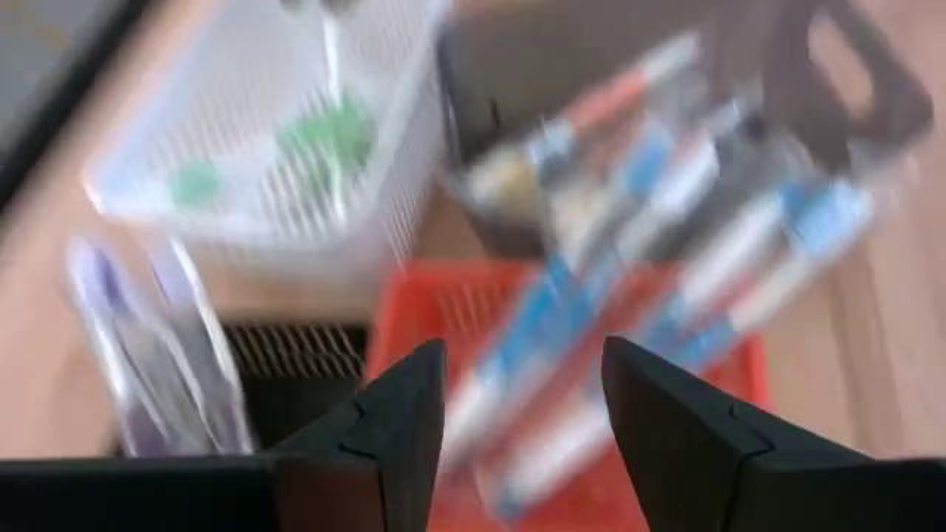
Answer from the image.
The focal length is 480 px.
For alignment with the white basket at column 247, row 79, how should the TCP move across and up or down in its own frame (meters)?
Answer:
0.161 meters left, 0.067 meters up.
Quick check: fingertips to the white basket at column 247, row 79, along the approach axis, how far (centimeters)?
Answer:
~23.7 centimeters.
